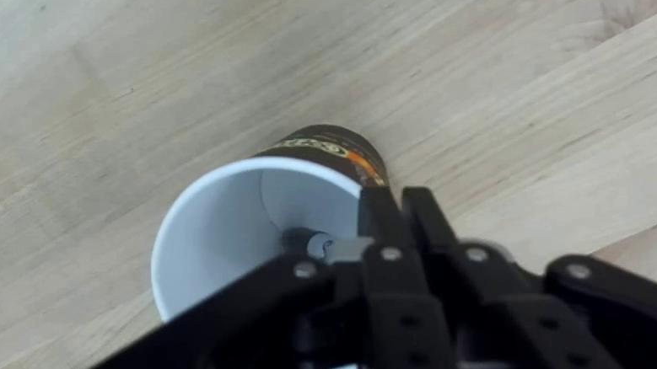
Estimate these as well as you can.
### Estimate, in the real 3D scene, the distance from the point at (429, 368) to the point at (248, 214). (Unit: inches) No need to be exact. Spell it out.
Eight inches.

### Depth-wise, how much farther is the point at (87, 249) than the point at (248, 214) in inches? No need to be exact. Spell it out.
Two inches.

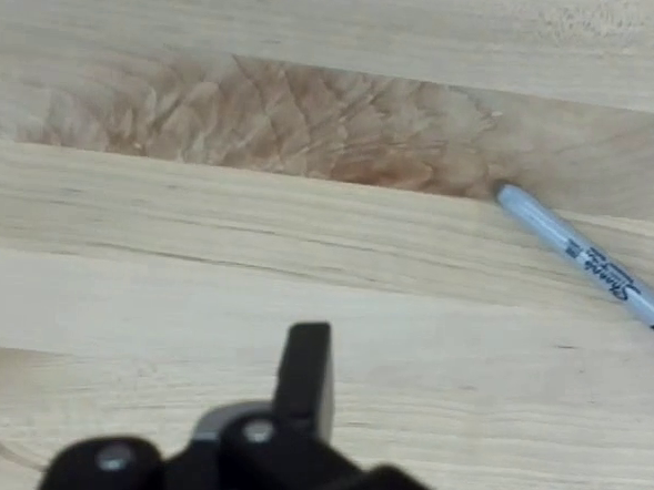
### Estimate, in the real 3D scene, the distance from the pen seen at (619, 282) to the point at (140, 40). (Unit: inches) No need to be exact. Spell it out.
Eight inches.

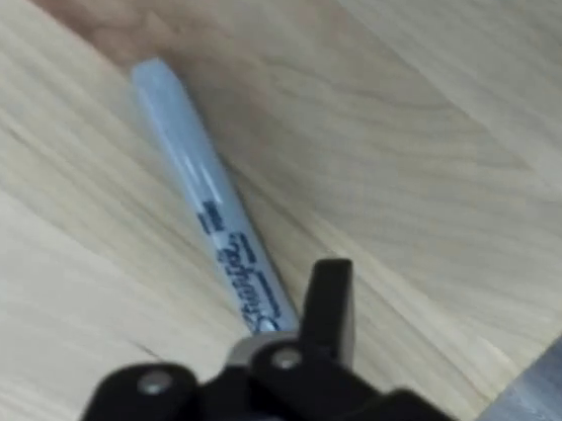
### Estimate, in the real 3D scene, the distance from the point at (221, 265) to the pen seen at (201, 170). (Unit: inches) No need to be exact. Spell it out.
One inch.

